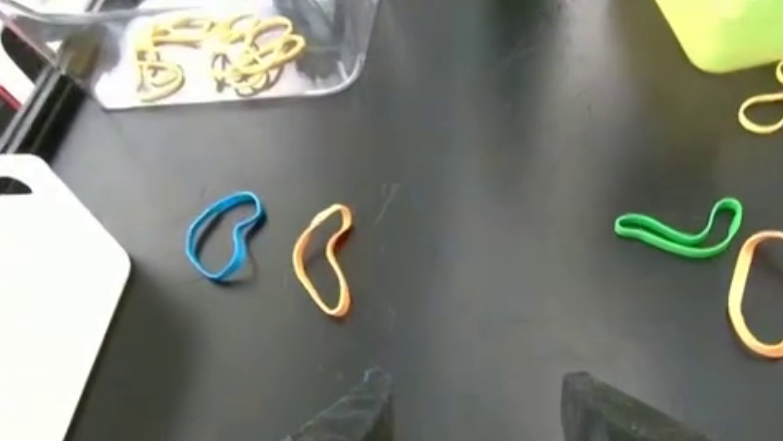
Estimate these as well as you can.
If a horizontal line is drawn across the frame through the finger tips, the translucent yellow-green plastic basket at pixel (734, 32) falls above it.
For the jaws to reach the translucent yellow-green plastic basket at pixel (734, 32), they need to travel 17 cm to the right, 10 cm up and 25 cm forward.
